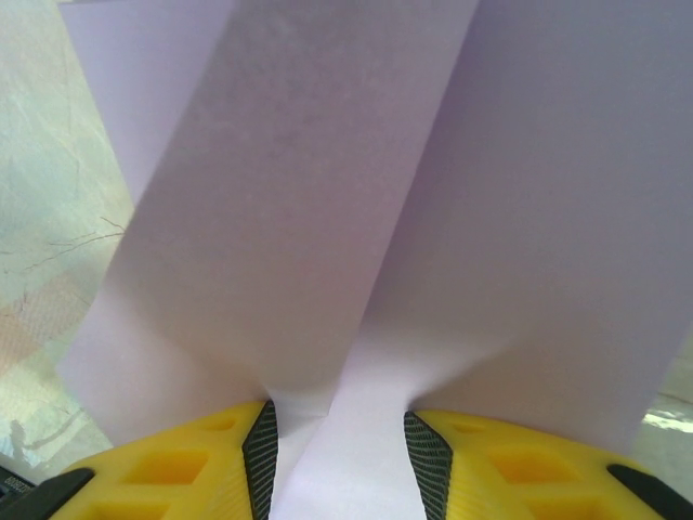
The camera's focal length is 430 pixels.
> So which is further, the spot at column 41, row 398 or the spot at column 476, row 355? Reply in plain English.
I think the spot at column 41, row 398.
> How far is the spot at column 636, row 397 located from the spot at column 63, row 426? No need to be exact. Reply in plain English.
That's roughly 10in.
> distance from the spot at column 476, row 355 to the spot at column 73, row 328? No need to be exact. Reply in plain English.
Looks like 5in.
